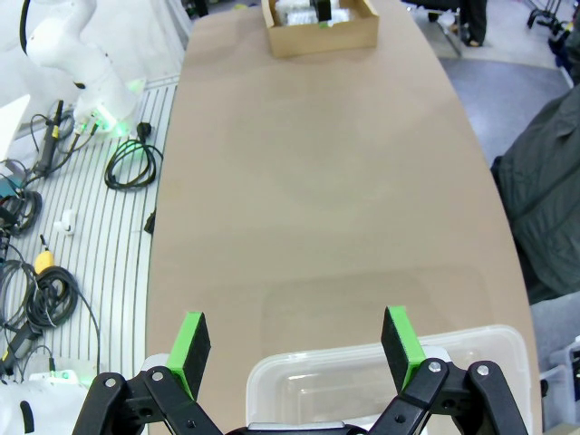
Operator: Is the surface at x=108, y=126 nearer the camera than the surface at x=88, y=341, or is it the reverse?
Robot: The surface at x=88, y=341.
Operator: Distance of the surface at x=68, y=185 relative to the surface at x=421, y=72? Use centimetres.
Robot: 94.4 centimetres.
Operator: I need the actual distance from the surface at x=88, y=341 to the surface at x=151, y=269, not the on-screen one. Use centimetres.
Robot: 29.0 centimetres.
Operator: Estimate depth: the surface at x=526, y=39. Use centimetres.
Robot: 200.8 centimetres.
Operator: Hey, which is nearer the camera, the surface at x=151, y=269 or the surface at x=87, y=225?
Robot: The surface at x=151, y=269.
